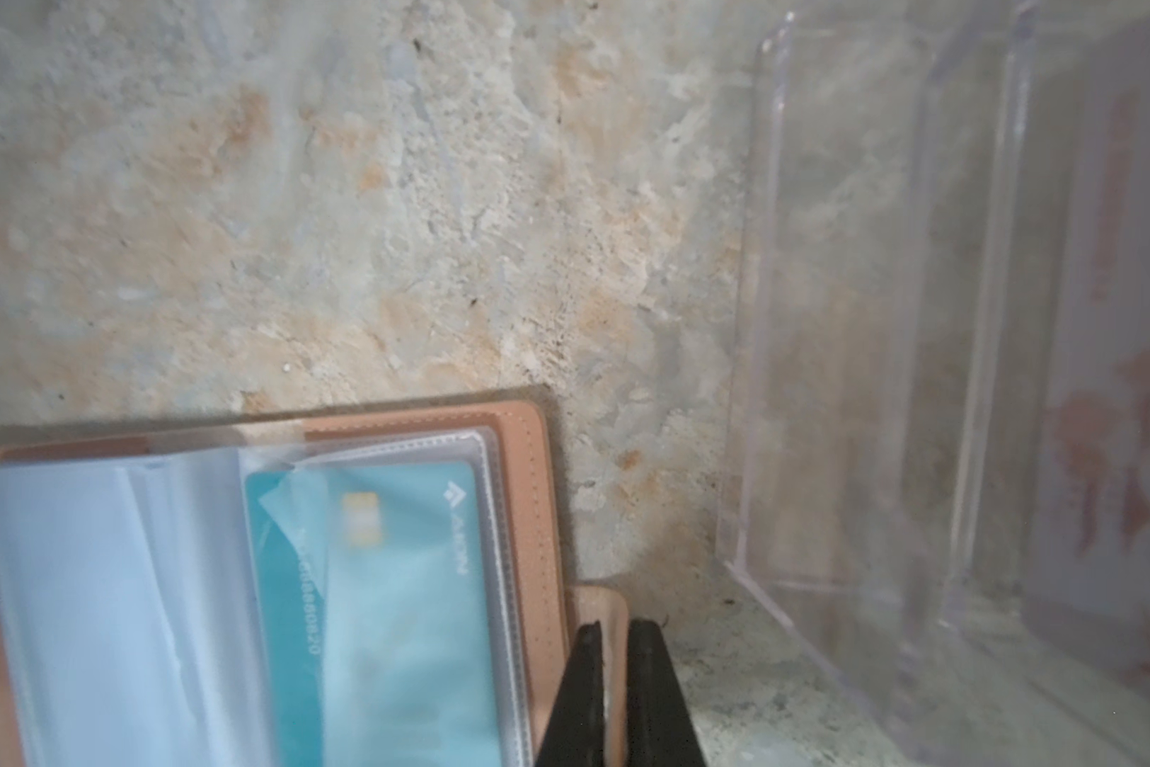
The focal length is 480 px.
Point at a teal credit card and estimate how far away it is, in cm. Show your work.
Pixel: (366, 542)
Opposite edges: (263, 632), (487, 611)
Size in the image = √((487 − 263)² + (632 − 611)²) = 225 px
True size ≈ 5.6 cm
Depth = focal length × true size ÷ size in the image = 480 × 5.6 ÷ 225 = 11.9 cm
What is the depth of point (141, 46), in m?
0.118
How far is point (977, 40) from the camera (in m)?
0.093
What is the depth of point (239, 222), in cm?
11.7
